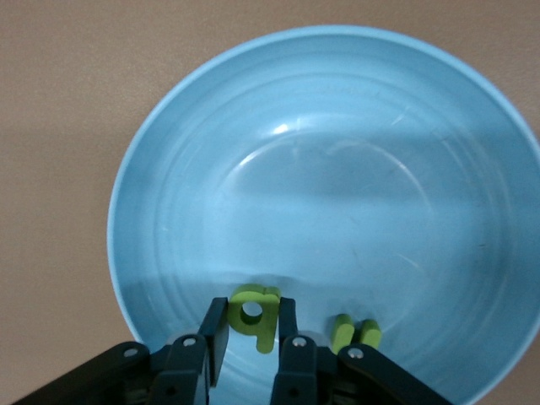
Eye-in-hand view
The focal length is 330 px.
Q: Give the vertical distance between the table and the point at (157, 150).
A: Roughly 1.7 cm.
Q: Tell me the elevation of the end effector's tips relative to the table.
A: Roughly 2.0 cm.
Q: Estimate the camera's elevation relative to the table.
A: Roughly 16.4 cm.
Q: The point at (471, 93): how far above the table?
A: Roughly 2.4 cm.
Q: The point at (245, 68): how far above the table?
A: Roughly 1.9 cm.
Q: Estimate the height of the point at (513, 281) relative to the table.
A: Roughly 1.9 cm.
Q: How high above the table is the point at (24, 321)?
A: Roughly 0.0 cm.
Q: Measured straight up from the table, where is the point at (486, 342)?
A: Roughly 2.0 cm.
